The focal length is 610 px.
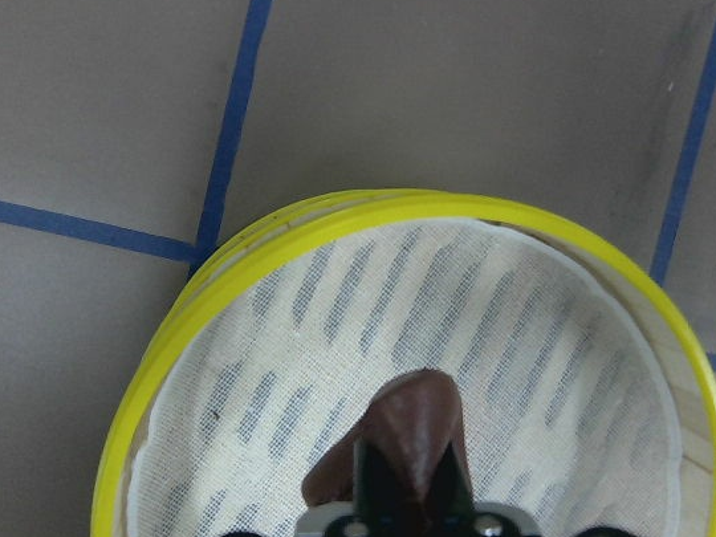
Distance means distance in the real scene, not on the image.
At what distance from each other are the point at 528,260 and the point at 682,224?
0.517ft

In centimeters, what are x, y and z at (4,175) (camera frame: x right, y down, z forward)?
(-16.7, -4.4, 28.9)

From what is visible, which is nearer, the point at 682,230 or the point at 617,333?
the point at 617,333

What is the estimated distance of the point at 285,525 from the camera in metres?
0.24

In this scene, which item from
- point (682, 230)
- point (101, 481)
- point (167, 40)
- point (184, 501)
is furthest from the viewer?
point (682, 230)

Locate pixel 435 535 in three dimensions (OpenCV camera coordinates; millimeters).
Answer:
(17, 57, 132)

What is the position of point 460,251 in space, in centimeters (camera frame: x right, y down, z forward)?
(3.9, -0.7, 23.5)

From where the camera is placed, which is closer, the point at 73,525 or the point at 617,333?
the point at 617,333

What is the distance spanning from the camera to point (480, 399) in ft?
0.81

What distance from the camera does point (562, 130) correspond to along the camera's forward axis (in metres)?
0.33

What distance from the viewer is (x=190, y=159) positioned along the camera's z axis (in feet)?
0.99

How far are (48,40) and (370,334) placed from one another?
206mm

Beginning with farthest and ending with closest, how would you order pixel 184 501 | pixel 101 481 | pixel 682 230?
pixel 682 230
pixel 184 501
pixel 101 481

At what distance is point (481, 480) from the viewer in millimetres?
249

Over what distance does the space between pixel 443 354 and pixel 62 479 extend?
0.683 feet

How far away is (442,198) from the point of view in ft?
0.67

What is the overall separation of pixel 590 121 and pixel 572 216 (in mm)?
52

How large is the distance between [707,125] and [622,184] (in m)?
0.06

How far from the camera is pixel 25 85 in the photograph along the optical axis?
0.937 ft

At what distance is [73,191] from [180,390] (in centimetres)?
13.3

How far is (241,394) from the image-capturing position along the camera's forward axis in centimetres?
22.9

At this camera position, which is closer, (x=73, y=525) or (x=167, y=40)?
(x=167, y=40)

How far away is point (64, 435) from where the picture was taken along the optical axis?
0.31 m
